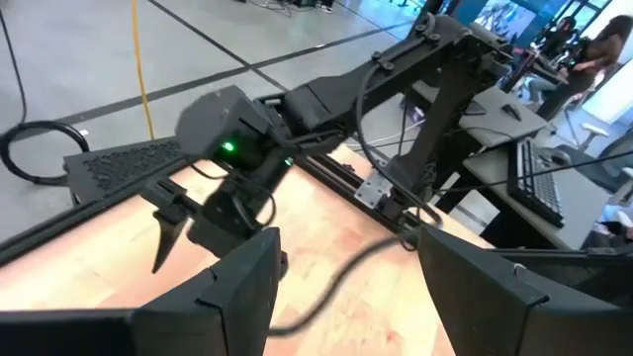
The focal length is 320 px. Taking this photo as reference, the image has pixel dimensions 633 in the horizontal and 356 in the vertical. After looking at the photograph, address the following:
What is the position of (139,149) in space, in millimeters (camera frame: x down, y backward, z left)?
(-94, -950, 535)

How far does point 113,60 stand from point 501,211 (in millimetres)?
2479

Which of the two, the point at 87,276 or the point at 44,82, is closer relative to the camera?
the point at 87,276

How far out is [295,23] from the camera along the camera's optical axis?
4.118 m

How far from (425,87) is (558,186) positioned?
53.7 cm

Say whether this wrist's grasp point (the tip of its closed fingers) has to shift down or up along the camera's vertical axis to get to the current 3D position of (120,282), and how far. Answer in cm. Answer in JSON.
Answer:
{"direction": "down", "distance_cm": 11.4}

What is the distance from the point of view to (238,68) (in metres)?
2.744

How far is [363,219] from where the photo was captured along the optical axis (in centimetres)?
68.5

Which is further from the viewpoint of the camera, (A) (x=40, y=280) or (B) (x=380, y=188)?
(B) (x=380, y=188)

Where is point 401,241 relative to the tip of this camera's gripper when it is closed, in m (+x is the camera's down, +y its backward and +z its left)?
(0.109, -0.566, -0.163)

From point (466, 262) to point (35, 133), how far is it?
2.010 m

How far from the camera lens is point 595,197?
3.557 ft

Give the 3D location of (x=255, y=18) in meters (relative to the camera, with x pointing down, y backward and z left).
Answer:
(-1.899, -3.711, 0.738)

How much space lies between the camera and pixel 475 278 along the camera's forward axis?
0.075 m

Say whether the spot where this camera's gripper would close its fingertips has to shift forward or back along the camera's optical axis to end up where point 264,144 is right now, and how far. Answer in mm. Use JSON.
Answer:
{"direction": "forward", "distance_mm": 225}

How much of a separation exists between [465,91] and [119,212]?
53.9 cm

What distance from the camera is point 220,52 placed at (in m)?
2.816

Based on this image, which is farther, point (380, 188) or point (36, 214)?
point (36, 214)

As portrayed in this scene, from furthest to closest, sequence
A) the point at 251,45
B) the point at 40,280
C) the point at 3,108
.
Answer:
1. the point at 251,45
2. the point at 3,108
3. the point at 40,280

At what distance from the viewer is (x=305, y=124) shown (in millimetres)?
336

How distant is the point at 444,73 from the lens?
467 millimetres

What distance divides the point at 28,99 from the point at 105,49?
73.7 centimetres

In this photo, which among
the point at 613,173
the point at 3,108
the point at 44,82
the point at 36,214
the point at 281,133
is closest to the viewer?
the point at 281,133

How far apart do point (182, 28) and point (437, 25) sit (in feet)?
10.223

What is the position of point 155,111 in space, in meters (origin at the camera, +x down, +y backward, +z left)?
(-0.436, -1.985, 1.018)

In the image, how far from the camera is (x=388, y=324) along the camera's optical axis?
1.718 feet

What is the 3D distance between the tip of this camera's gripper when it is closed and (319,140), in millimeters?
236
